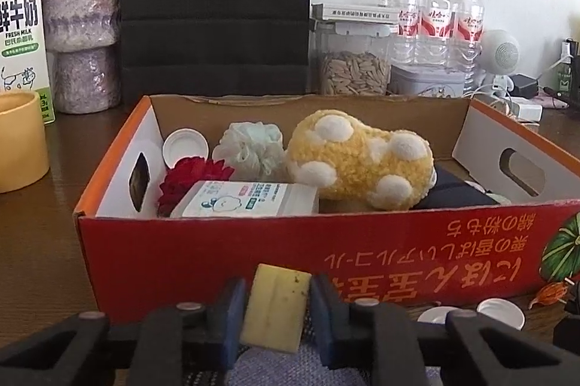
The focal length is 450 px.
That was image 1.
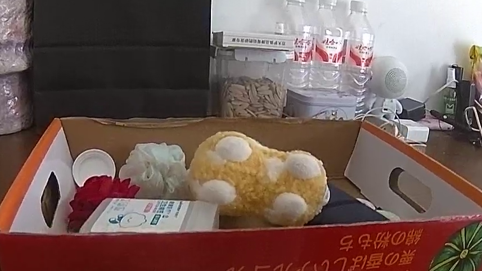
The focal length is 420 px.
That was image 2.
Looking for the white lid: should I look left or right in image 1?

left

